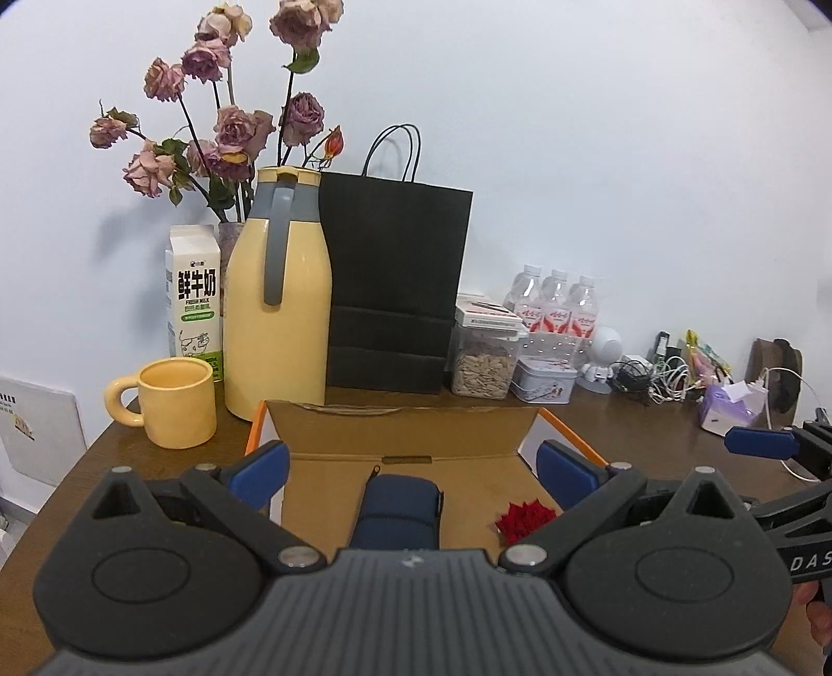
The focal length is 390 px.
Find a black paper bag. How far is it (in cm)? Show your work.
Location: (395, 281)
Edges: (369, 389), (397, 180)
Apparent span = √((397 − 369)² + (389 − 180)²) = 211 px
Actual span ≈ 32.7 cm
Distance = focal length × actual span ÷ apparent span = 390 × 32.7 ÷ 211 = 60.4 cm
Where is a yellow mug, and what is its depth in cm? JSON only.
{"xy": [177, 403], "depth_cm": 35.7}
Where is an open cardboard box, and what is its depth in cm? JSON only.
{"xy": [406, 432], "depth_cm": 42.7}
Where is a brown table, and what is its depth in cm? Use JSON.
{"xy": [645, 442], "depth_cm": 54.8}
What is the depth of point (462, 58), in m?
0.570
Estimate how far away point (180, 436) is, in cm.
36.9
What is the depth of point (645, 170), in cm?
68.3
